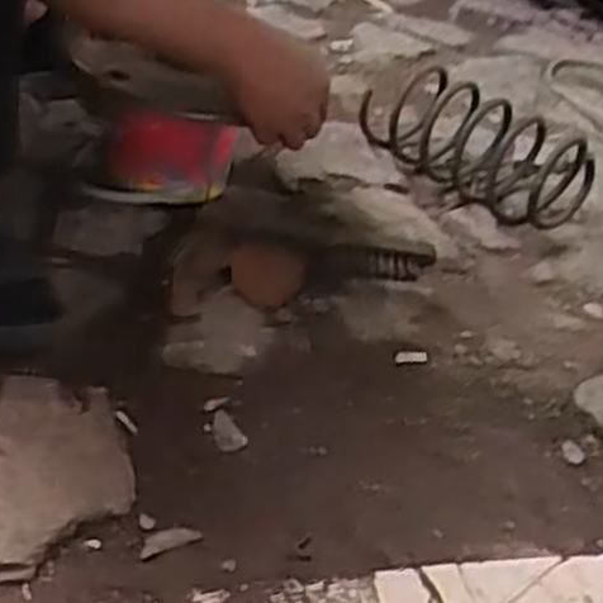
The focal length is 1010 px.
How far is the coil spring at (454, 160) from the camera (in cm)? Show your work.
Endpoints: (364, 93), (585, 201)
Actual size ≈ 31.6 cm
Size in the image = √((585 − 364)² + (201 − 93)²) = 246 px
Depth = focal length × actual size / size in the image = 1010 × 31.6 / 246 = 129.7 cm
